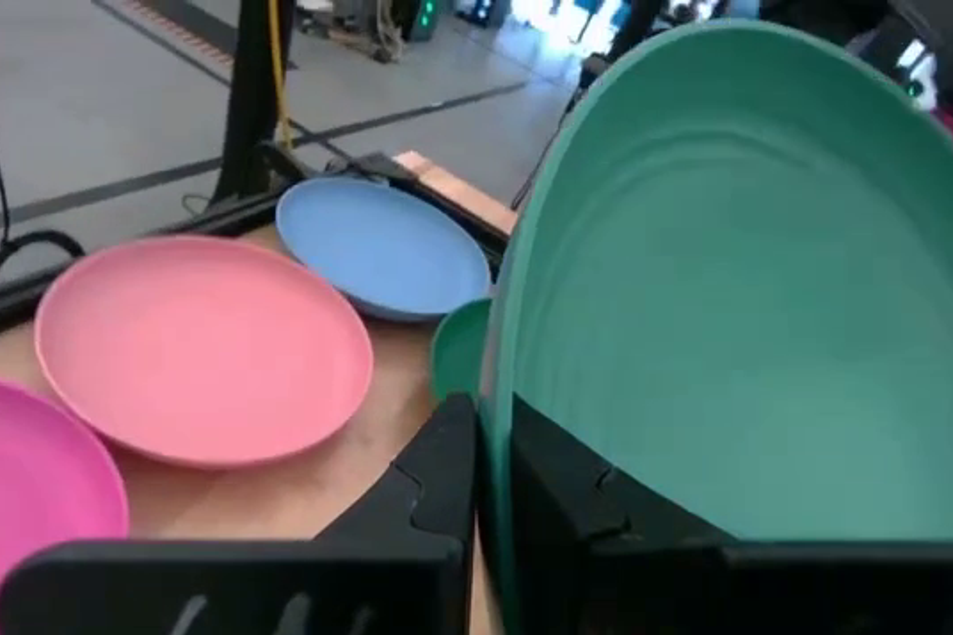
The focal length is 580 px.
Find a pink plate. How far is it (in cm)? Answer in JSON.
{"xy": [201, 344], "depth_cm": 38.4}
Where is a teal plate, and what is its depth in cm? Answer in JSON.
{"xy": [740, 328], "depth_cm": 15.6}
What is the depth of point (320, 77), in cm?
356.9
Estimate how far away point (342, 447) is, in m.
0.36
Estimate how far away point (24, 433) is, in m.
0.28
